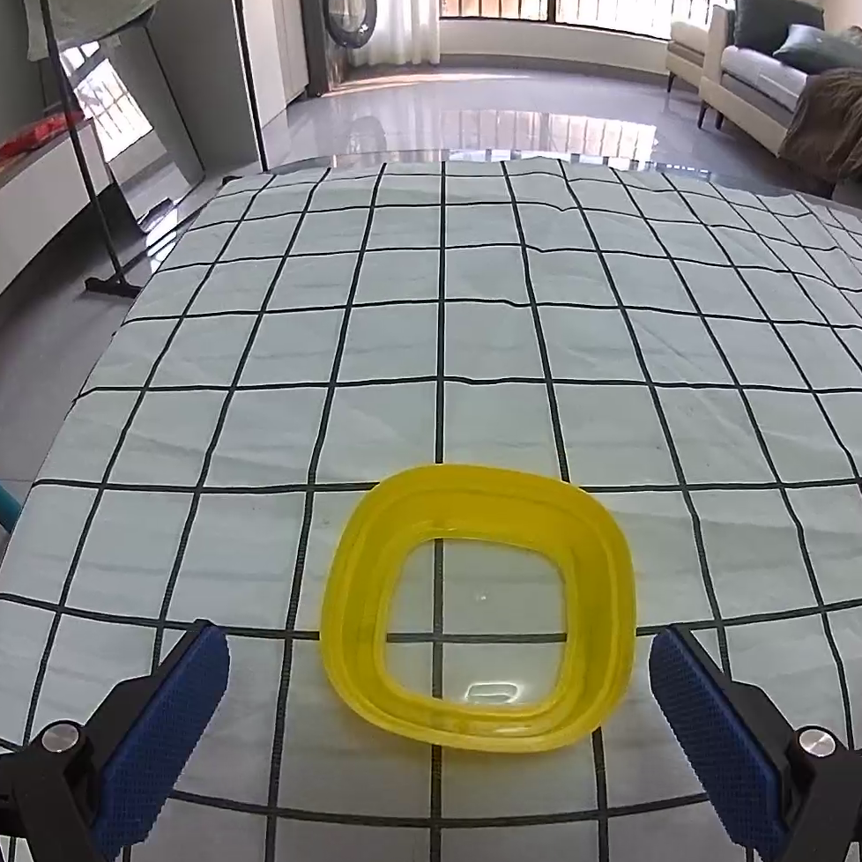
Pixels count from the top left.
Operator: For my lab report, what is the width of the yellow container? Use centimeters. No need to be exact.
Robot: 7
Operator: How far from the camera would you say the yellow container is? Use centimeters. No need to be exact.
Robot: 14
